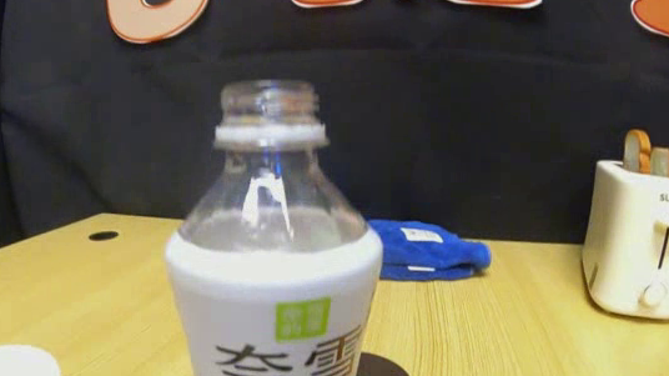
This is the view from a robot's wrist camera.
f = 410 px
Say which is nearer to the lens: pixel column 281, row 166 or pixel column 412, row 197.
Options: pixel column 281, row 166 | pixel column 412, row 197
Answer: pixel column 281, row 166
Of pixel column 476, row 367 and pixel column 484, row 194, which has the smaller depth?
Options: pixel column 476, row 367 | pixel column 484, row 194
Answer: pixel column 476, row 367
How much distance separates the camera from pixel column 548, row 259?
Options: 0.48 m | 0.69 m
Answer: 0.48 m
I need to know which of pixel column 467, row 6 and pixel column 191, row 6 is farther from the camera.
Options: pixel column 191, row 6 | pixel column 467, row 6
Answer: pixel column 191, row 6
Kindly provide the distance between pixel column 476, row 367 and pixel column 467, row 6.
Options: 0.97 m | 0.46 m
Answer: 0.46 m
